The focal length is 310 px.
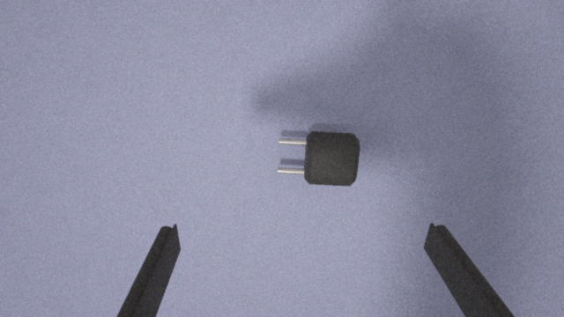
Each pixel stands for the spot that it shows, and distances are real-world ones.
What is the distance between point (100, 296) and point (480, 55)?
0.314m

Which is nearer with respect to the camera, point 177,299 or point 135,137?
point 135,137

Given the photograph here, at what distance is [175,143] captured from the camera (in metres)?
0.210

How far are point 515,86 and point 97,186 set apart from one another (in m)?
0.284

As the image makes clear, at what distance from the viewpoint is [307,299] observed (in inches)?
9.38

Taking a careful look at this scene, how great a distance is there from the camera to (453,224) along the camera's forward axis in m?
0.222

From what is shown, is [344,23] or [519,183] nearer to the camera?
[344,23]

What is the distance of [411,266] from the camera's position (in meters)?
0.230

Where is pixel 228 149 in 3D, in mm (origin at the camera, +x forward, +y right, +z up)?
(211, -36, 6)

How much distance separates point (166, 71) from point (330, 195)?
0.440 ft

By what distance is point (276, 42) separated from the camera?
19.4 centimetres

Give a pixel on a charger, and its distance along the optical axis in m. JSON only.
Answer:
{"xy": [326, 158], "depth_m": 0.187}

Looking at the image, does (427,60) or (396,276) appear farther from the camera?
(396,276)

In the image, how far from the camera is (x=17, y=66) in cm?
20.0

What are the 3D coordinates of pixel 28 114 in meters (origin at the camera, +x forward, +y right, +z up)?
(0.207, -0.166, 0.029)

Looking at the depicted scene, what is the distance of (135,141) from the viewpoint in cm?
21.0

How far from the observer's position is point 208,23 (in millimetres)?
192

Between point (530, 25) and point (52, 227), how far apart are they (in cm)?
34.3
